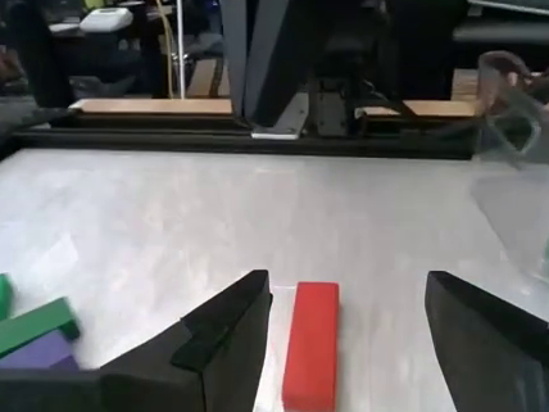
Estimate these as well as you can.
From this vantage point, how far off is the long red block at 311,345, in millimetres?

215 mm.

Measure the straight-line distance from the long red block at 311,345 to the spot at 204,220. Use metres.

0.163 m.

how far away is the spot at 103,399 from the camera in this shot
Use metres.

0.036 m.

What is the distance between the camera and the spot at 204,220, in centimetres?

34.6 cm.

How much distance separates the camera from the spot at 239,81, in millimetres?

135 mm.

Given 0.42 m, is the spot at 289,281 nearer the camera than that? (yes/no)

Yes.

